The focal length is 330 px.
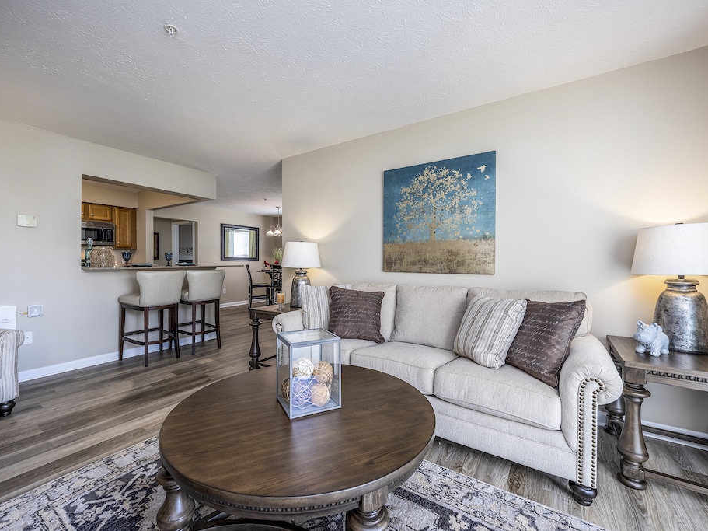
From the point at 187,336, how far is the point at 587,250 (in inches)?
168

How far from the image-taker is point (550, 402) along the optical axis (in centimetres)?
165

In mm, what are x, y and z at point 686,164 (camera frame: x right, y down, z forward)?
(2072, -631, 2112)

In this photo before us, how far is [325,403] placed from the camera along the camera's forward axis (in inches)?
53.4

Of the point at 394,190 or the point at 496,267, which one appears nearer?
the point at 496,267

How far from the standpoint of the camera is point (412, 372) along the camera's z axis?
6.90ft

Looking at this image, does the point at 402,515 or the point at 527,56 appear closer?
the point at 402,515

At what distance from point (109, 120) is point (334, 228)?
233cm

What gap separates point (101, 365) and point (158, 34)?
3.37 meters

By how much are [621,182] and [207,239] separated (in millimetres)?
7205

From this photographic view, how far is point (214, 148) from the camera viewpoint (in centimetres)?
365

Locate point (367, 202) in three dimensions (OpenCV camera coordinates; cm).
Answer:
(14, -65, 341)

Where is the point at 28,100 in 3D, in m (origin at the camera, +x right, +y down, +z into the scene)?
(-2.59, -1.31, 2.53)

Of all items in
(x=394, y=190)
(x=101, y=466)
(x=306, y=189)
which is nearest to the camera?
(x=101, y=466)

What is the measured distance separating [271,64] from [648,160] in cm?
254

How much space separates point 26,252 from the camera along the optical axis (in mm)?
3041

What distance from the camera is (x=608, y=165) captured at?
2.31 meters

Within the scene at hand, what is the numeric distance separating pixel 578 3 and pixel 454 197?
1416 millimetres

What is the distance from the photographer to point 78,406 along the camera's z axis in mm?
2484

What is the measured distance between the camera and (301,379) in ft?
4.27

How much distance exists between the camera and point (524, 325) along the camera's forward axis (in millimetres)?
2030

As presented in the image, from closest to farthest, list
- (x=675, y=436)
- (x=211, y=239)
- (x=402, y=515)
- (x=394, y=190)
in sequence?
(x=402, y=515) < (x=675, y=436) < (x=394, y=190) < (x=211, y=239)
